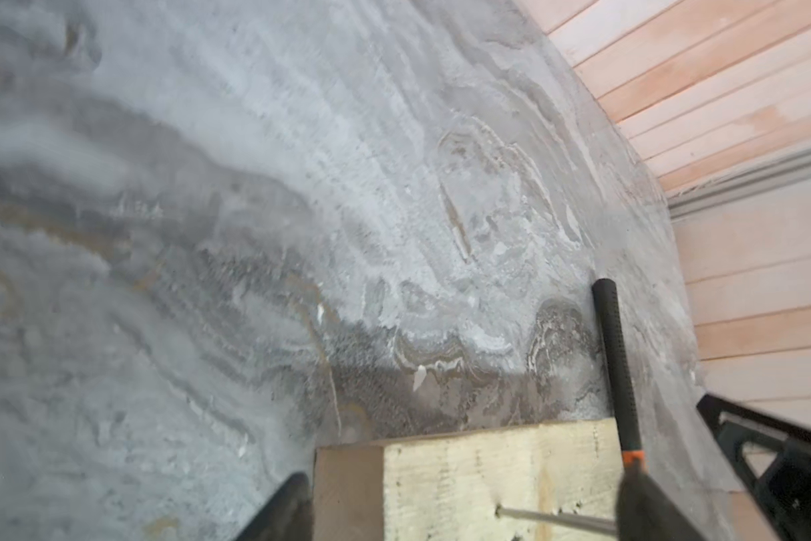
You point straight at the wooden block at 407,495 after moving 19 mm to the left and 51 mm down.
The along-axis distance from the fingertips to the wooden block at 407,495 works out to 32 mm.
